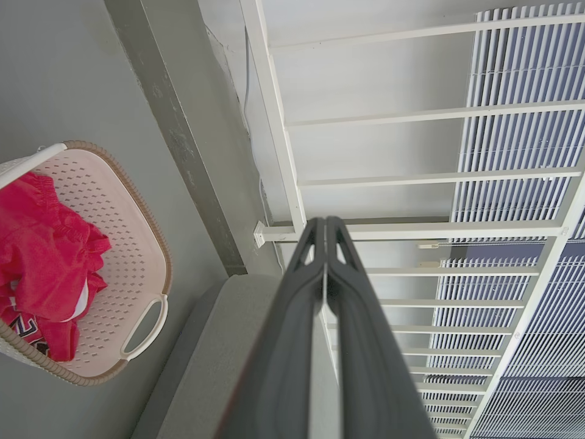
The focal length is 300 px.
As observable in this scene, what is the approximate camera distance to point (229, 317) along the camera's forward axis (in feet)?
2.220

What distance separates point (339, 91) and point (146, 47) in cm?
56.5

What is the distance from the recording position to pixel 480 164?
810 mm

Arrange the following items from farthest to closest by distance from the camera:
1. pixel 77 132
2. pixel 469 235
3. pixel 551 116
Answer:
pixel 469 235
pixel 551 116
pixel 77 132

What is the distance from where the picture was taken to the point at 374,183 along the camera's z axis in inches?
33.38

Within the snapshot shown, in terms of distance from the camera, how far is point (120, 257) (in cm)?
51.9

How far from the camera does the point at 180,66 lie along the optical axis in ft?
2.160

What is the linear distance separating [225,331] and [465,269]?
0.872m

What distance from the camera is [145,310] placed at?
478 millimetres

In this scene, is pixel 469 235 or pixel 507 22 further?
pixel 469 235

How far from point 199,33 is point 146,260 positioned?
57.8 cm

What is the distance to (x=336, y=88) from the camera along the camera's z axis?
93.4 cm

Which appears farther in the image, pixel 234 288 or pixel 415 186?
pixel 415 186

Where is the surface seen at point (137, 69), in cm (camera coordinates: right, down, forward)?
(-32.0, -31.0, 61.7)

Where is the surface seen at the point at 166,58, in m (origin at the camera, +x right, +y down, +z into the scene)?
(-0.259, -0.330, 0.610)

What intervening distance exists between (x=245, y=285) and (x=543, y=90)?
34.68 inches

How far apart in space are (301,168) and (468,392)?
1.331m

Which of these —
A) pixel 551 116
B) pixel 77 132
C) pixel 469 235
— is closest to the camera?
pixel 77 132

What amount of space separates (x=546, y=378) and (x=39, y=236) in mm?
2045

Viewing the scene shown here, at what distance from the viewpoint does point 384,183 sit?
2.753 feet

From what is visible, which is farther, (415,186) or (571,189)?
(415,186)

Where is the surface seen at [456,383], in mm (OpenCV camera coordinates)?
(804, 812, 1417)

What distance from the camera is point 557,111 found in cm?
68.2
